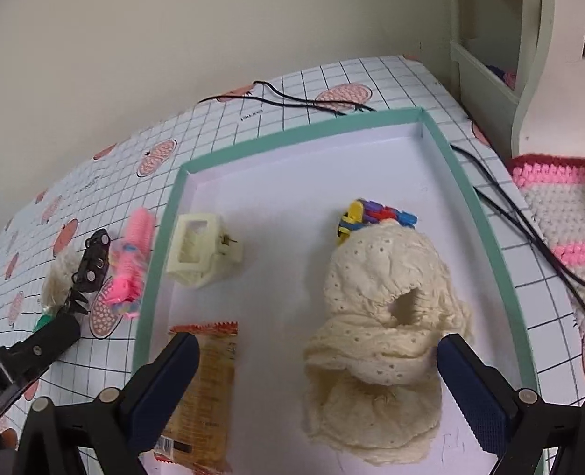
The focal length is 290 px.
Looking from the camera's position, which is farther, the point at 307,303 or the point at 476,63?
the point at 476,63

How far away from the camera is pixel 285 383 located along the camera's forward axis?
0.505ft

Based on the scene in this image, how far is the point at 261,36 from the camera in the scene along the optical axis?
14.65 inches

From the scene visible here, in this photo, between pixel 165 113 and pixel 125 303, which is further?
pixel 165 113

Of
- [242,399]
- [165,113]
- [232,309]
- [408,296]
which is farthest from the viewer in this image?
[165,113]

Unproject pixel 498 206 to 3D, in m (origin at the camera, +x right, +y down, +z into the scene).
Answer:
(0.153, -0.026, 0.174)

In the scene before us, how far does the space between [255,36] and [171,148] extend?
0.730 feet

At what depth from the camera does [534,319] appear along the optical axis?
12.6 cm

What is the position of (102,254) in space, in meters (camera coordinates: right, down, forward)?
(-0.201, 0.015, 0.255)

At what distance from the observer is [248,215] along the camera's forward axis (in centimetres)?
23.4

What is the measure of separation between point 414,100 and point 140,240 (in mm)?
317

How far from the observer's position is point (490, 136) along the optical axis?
32.6cm

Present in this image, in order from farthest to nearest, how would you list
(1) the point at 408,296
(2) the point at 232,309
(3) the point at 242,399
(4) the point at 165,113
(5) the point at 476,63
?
(4) the point at 165,113 → (5) the point at 476,63 → (2) the point at 232,309 → (3) the point at 242,399 → (1) the point at 408,296

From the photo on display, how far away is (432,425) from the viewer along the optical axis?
0.10 meters

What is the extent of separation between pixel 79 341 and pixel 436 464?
32.3 cm

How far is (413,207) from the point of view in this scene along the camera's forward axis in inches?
7.58

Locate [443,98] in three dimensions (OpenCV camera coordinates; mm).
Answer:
(166, -160, 264)

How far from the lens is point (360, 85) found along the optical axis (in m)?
0.32

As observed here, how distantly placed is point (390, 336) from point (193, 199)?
8.82 inches

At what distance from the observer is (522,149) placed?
18.1cm

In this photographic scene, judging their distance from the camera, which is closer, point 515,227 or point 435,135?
point 515,227

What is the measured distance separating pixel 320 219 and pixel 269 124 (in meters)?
0.16

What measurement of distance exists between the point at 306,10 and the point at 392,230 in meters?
0.40
